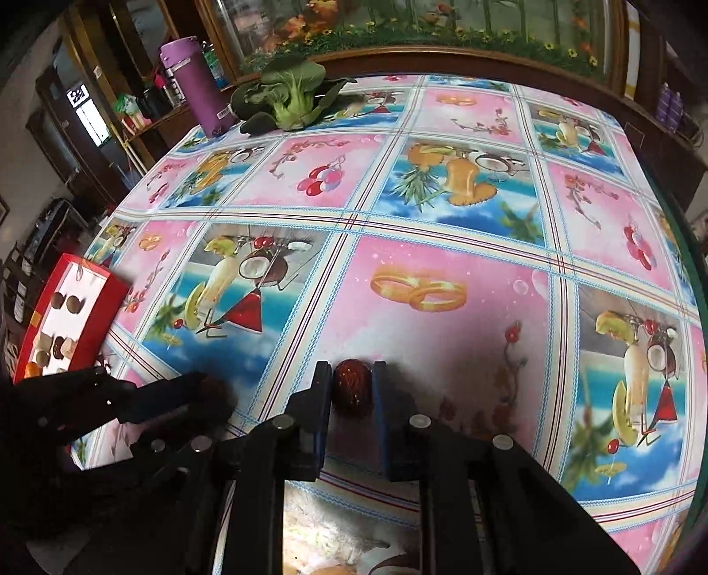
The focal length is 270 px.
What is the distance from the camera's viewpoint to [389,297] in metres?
0.14

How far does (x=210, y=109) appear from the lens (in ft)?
1.08

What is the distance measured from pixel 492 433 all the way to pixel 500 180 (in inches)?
7.12

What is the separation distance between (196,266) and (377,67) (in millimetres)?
1060

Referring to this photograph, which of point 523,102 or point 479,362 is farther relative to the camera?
point 523,102

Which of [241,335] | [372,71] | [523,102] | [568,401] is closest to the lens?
[568,401]

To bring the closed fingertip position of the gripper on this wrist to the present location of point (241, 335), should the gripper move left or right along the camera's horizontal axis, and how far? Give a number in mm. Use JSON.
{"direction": "left", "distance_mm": 65}

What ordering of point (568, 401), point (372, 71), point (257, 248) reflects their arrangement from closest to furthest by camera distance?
point (568, 401), point (257, 248), point (372, 71)

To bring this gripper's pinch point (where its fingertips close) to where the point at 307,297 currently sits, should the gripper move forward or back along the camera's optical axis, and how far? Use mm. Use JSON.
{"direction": "forward", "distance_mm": 25}

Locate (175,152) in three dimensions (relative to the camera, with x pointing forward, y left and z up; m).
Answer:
(0.369, 0.322, 0.268)

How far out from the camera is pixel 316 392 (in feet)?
0.30

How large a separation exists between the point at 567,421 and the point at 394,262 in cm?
12.9

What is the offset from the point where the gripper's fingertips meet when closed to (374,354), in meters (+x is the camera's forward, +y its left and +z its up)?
(0.000, -0.010, 0.010)

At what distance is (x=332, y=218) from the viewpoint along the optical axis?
18.3 cm

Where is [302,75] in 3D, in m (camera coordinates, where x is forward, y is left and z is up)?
(0.237, 0.056, 0.263)

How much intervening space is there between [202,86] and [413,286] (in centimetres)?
46.3

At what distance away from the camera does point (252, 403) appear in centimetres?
12.7

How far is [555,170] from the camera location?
0.17 meters

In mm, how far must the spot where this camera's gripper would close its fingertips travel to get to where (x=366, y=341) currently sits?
17

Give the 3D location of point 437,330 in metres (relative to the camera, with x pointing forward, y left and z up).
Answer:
(0.129, -0.043, -0.016)

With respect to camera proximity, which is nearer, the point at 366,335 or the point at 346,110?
the point at 366,335

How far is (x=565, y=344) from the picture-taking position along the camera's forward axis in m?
0.11

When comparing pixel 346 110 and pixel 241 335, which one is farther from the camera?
pixel 346 110

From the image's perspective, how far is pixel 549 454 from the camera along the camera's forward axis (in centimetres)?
8.4

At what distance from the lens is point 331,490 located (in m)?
0.10

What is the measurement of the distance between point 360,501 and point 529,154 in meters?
0.30
